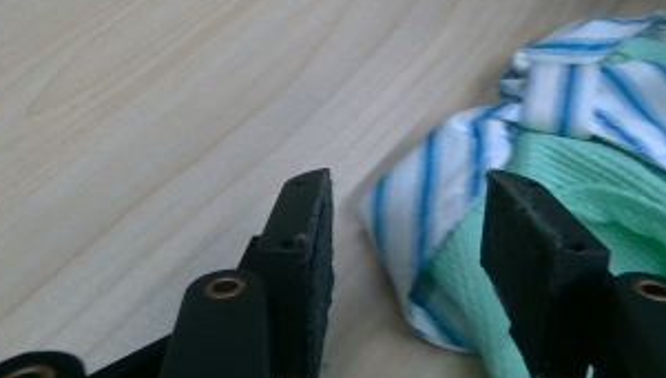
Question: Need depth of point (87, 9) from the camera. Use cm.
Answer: 18

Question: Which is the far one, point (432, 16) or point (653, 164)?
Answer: point (432, 16)

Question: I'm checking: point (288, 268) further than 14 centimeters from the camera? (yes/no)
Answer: no

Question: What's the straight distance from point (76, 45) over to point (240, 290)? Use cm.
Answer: 15

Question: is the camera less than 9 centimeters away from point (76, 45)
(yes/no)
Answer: no

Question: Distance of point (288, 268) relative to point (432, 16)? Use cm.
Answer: 15

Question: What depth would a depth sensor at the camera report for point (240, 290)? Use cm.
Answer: 7

